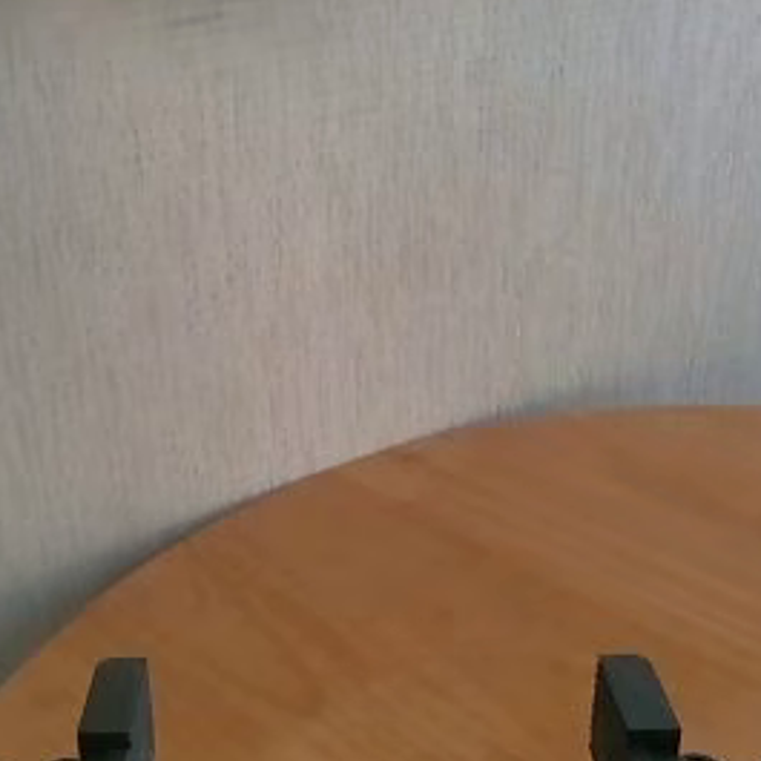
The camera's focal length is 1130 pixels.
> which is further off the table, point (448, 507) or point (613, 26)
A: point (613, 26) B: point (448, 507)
A
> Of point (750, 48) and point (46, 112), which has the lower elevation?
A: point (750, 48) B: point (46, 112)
A
